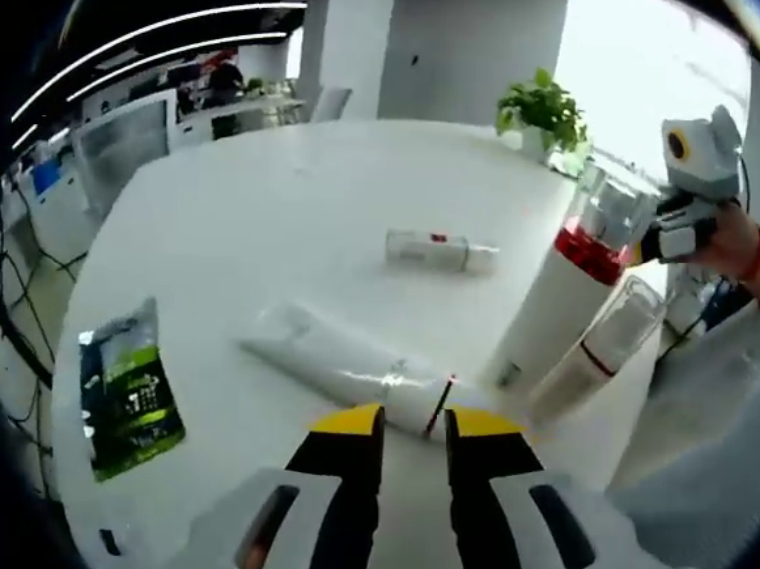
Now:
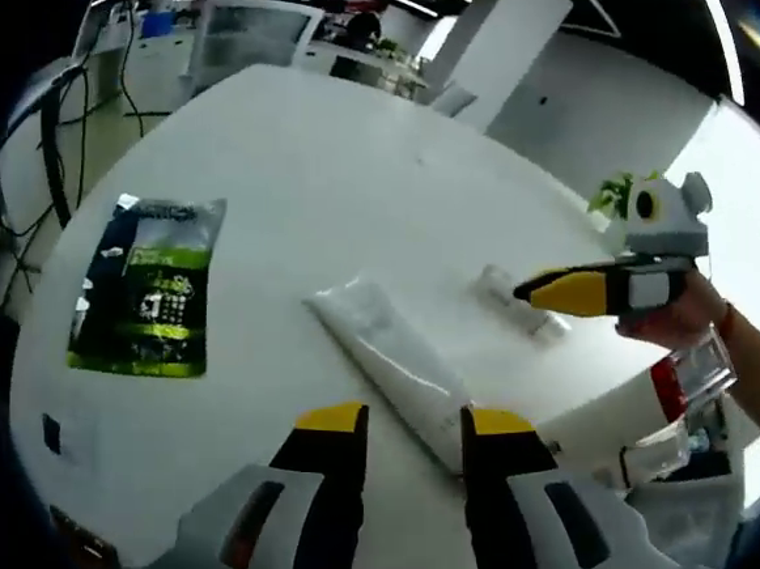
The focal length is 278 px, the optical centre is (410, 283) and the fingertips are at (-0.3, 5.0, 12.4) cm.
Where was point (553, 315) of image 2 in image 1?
[475, 246]
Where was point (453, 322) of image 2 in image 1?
[375, 298]
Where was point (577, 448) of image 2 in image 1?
[535, 353]
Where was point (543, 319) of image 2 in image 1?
[465, 252]
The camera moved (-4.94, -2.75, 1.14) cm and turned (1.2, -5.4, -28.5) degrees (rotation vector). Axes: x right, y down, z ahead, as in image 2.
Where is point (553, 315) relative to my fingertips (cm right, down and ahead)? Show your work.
Same point in image 1: (475, 246)
Lens distortion: too large to triangulate
Estimated depth ≈ 26.4 cm
Right of the camera ≈ 15.1 cm
Down from the camera ≈ 3.4 cm
Offset = (right, down, depth) − fingertips = (15.1, 3.4, 26.4) − (-0.3, 5.0, 12.4) = (15.4, -1.6, 14.0) cm
If I closed now, would that point be between the fingertips? no
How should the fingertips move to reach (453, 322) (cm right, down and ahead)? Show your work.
Same point in image 1: (375, 298)
Lens distortion: small
Corrected for the turn = (375, 298) rotated by (-1.2, 5.4, 28.5) degrees = (396, 291)
Shift in x = 396 − 453 = -57 px
Pixels from centre = 396 − 410 = -14 px
Depth = (focal length × move right − pixels from centre × move ahead) / shift = (278 × (-4.94) − (-14) × 1.14) / (-57) = (-1373.32 − (-15.96)) / (-57) = -1357.36 / (-57) = 23.8 cm
Right of the camera = (x − centre x) × depth / focal length = (453 − 410) × 23.8 / 278 = 3.7 cm
Down from the camera = (y − centre y) × depth / focal length = (322 − 283) × 23.8 / 278 = 3.3 cm
Offset = (right, down, depth) − fingertips = (3.7, 3.3, 23.8) − (-0.3, 5.0, 12.4) = (4.0, -1.7, 11.4) cm
If I closed now, would that point be between the fingertips? no
